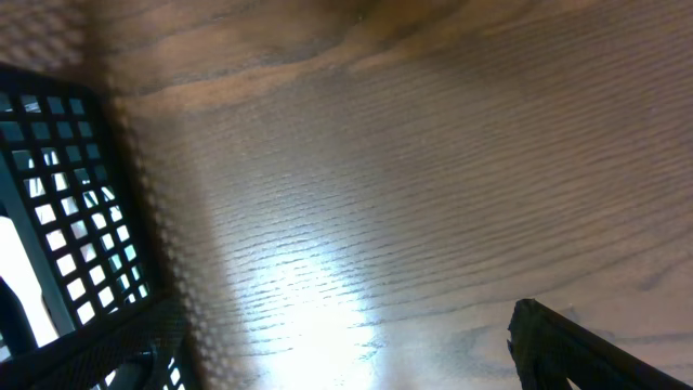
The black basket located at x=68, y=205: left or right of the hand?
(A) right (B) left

B

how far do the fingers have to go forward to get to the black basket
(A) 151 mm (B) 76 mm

B

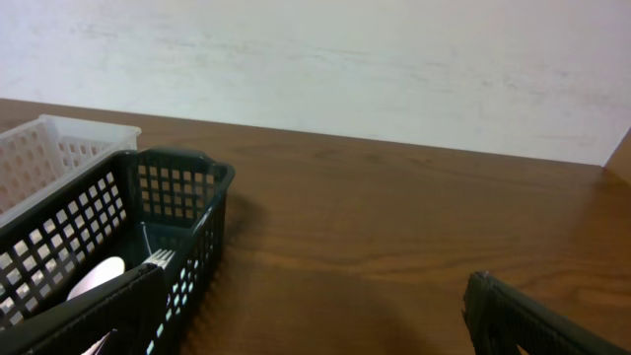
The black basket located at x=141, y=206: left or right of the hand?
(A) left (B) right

A

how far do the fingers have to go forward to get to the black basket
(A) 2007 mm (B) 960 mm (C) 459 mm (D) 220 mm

D

